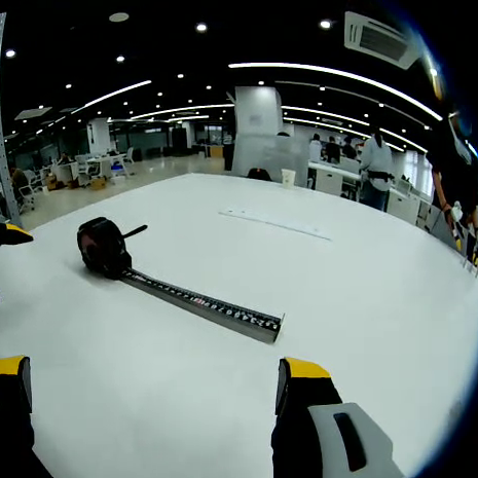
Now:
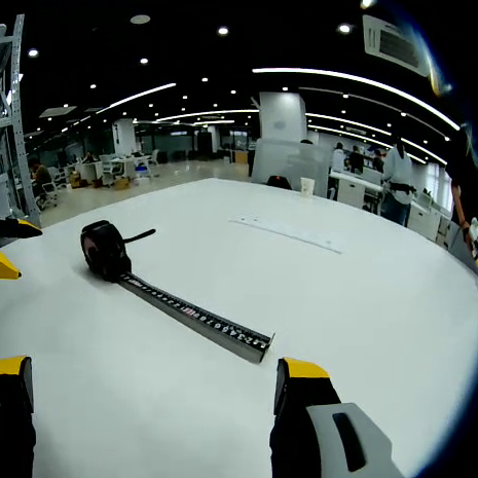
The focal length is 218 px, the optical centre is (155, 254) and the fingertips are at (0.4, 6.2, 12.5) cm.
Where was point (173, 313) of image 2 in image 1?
[181, 303]
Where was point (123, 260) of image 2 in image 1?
[124, 256]
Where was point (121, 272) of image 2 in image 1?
[123, 269]
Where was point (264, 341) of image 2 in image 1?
[275, 322]
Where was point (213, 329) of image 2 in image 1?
[225, 315]
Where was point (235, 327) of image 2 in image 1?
[246, 312]
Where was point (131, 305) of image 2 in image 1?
[134, 300]
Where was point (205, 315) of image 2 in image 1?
[215, 303]
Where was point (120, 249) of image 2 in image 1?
[121, 245]
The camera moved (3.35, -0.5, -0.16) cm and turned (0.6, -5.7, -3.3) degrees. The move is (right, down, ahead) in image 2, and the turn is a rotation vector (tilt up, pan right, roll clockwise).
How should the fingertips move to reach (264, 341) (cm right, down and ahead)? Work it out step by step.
Match in image 1: (275, 322)
Lens distortion: too large to triangulate
Depth ≈ 18.8 cm
Right of the camera ≈ 10.9 cm
Down from the camera ≈ 8.9 cm
Offset = (right, down, depth) − fingertips = (10.9, 8.9, 18.8) − (0.4, 6.2, 12.5) = (10.5, 2.7, 6.3) cm
Is that point where the fingertips would close? no
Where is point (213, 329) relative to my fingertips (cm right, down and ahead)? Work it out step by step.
Match in image 1: (225, 315)
Lens distortion: small
With the camera's turn undone = (225, 315) rotated by (-0.6, 5.7, 3.3) degrees = (246, 325)
Disparity in x = 246 − 213 = 33 px
Pixels from centre = 246 − 155 = 91 px
Depth = (focal length × move right − pixels from centre × move ahead) / disparity = (218 × 3.35 − 91 × (-0.16)) / 33 = (730.3 − (-14.56)) / 33 = 744.86 / 33 = 22.6 cm
Right of the camera ≈ 6.4 cm
Down from the camera ≈ 8.4 cm
Offset = (right, down, depth) − fingertips = (6.4, 8.4, 22.6) − (0.4, 6.2, 12.5) = (6.0, 2.2, 10.1) cm
Is that point where the fingertips would close? no
